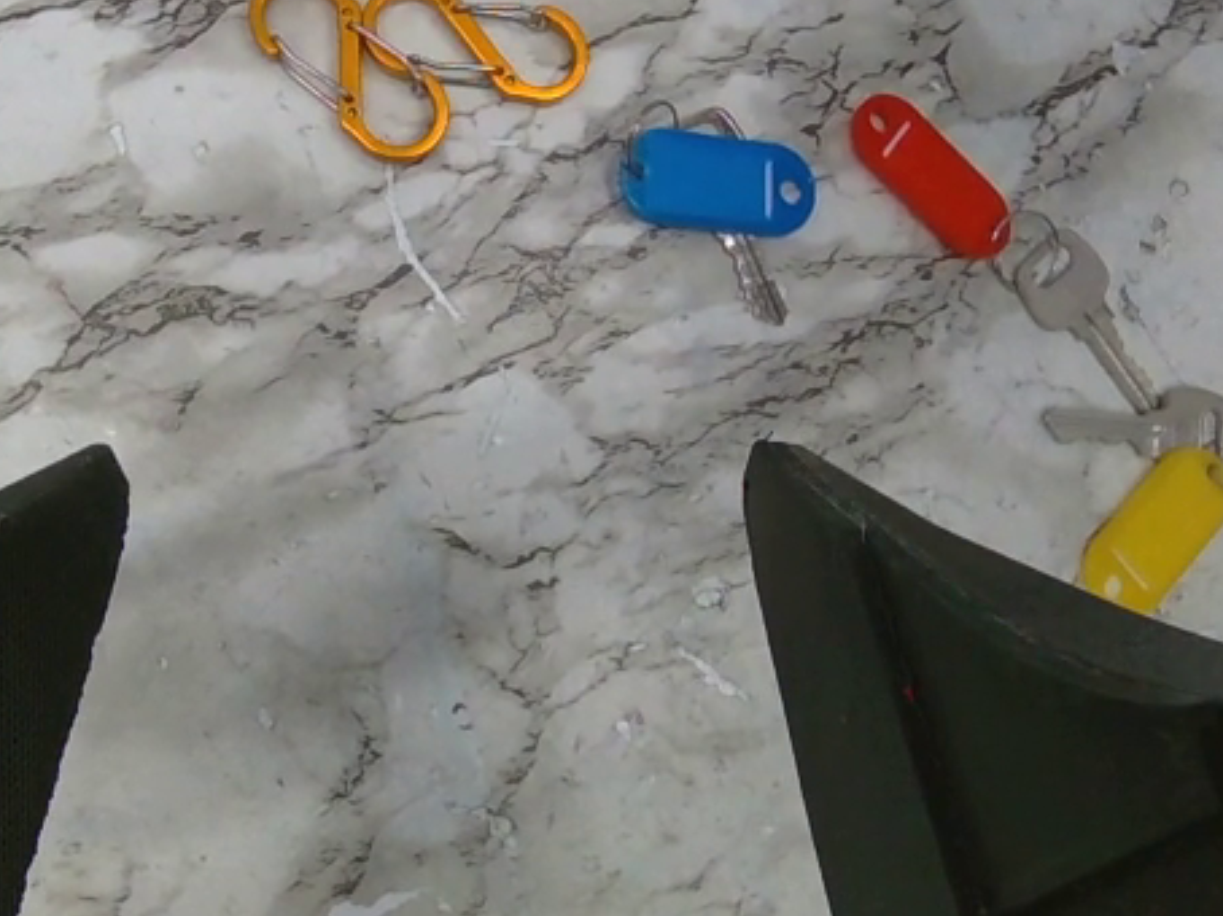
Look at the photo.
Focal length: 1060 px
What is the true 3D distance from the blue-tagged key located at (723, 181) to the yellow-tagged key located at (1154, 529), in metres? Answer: Around 0.136 metres
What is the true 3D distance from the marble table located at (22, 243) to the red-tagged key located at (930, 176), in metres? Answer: Around 0.205 metres
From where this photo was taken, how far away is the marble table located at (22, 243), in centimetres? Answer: Around 21.7 centimetres
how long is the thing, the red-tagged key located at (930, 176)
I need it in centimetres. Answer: Around 4.9 centimetres
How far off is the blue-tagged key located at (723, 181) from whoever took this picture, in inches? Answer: Around 9.5 inches
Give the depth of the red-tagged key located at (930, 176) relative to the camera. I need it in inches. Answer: Around 9.9 inches
